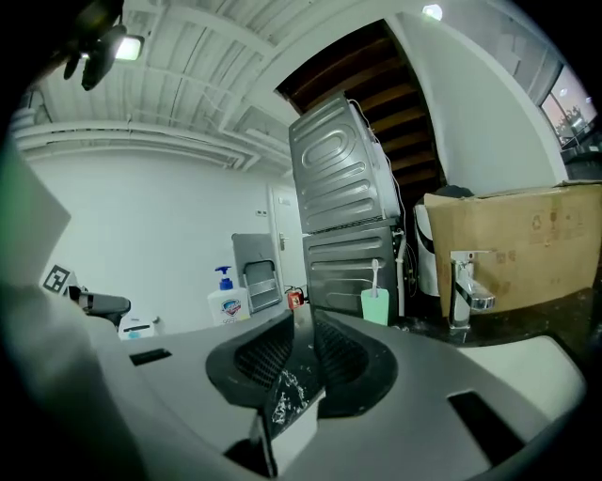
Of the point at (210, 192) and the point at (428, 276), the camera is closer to the point at (428, 276).
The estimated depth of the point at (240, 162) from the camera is 1.93 m.
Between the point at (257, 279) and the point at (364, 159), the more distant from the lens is the point at (257, 279).
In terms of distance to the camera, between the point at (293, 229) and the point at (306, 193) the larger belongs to the point at (293, 229).
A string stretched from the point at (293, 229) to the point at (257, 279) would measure 1.35 m.
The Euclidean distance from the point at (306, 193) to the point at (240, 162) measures 1.76 m.
